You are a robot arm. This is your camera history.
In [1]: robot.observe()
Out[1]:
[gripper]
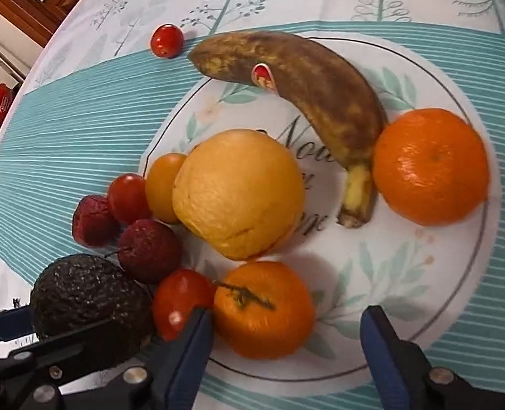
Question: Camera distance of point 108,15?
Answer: 36.0 cm

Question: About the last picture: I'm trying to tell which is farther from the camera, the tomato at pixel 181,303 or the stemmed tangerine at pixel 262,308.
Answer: the tomato

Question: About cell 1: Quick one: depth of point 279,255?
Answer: 14.7 cm

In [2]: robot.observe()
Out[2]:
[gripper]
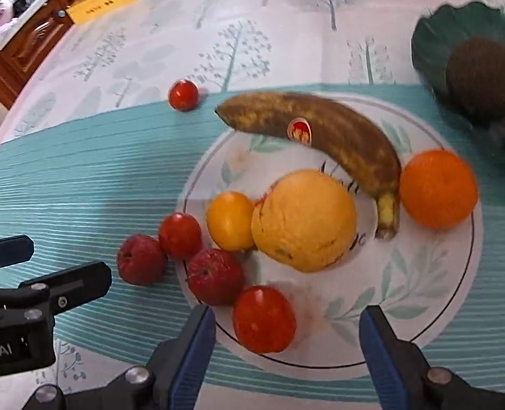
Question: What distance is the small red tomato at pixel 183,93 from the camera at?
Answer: 26.4 cm

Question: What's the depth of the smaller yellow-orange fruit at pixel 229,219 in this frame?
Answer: 18.5 cm

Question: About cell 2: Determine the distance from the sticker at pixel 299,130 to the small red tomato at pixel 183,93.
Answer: 11.7 cm

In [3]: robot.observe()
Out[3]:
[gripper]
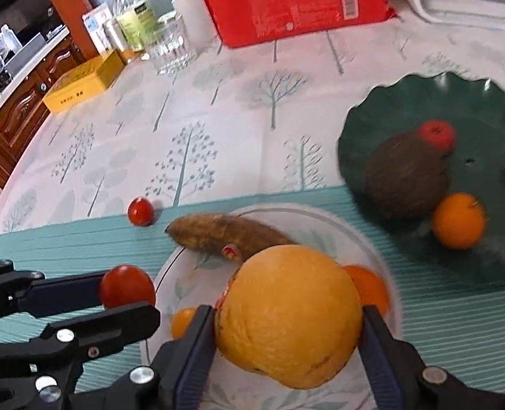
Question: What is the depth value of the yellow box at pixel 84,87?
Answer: 57.5 cm

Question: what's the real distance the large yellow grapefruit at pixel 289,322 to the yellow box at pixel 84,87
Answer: 66.3 cm

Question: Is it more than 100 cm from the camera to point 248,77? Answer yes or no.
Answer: no

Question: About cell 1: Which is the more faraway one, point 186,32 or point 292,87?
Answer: point 186,32

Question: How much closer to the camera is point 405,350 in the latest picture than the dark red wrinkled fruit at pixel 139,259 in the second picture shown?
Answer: 10.8 cm

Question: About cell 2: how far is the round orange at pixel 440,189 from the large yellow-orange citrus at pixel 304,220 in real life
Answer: 7.5 cm

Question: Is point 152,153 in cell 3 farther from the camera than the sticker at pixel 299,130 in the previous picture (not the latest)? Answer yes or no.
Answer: yes

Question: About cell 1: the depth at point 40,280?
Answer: 13.8 cm

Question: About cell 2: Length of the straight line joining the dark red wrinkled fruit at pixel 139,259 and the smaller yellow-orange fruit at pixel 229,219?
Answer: 6.2 cm

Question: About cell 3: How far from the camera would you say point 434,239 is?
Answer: 20.5 cm

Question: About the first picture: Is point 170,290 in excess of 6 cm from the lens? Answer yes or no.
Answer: yes

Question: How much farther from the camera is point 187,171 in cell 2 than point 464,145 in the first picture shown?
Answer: 15.2 cm

